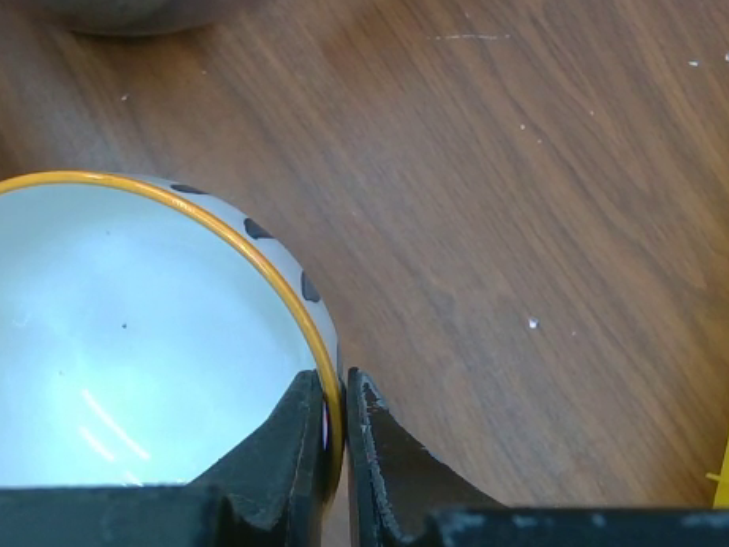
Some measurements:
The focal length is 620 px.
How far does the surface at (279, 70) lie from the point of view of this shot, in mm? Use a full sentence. The camera sees the surface at (279, 70) at a depth of 349 millimetres.
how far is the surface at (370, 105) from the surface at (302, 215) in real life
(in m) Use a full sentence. The 3D distance between the surface at (302, 215) and the surface at (370, 105) comes to 0.071 metres.
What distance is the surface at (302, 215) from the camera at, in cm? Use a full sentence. Measured from the camera, the surface at (302, 215) is 33.4 centimetres away.
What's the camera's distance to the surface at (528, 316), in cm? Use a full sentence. Measured from the camera, the surface at (528, 316) is 32.2 centimetres away.
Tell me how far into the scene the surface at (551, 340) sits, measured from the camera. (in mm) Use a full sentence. In this image, the depth of the surface at (551, 340) is roughly 320 millimetres.
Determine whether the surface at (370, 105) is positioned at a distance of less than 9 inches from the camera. No
